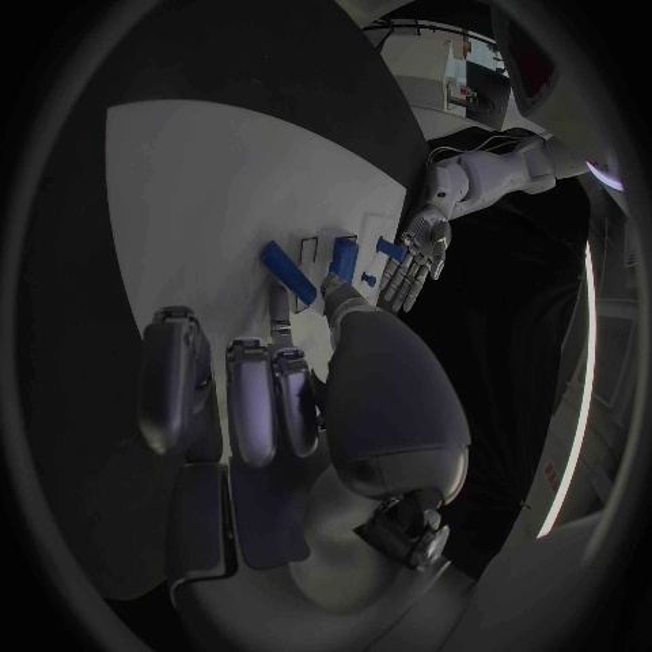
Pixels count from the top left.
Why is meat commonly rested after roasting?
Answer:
Resting allows the juices to redistribute, so that less liquid is lost when the meat is carved.
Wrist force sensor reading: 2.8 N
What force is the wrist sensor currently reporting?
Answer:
2.8 N
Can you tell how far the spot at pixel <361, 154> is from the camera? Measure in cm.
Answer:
Depth: 15.7 cm.
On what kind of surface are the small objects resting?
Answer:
They are resting on a flat, pale surface that appears white or light grey.
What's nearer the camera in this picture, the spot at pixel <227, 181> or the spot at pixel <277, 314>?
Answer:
It looks like the spot at pixel <227, 181> is nearer.
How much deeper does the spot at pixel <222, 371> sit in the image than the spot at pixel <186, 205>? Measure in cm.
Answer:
The spot at pixel <222, 371> is 5.8 cm farther back.
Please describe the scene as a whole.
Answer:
A wide-angle view shows a large robotic hand in the foreground reaching over a pale surface that holds several blue objects. A second robotic arm with an open hand extends from the right. The surroundings are mostly dark, with a bright strip of light at the right.
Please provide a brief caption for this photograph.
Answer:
Robotic hands at a pale work surface
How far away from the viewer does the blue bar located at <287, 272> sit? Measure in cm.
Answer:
That's 12.6 cm.
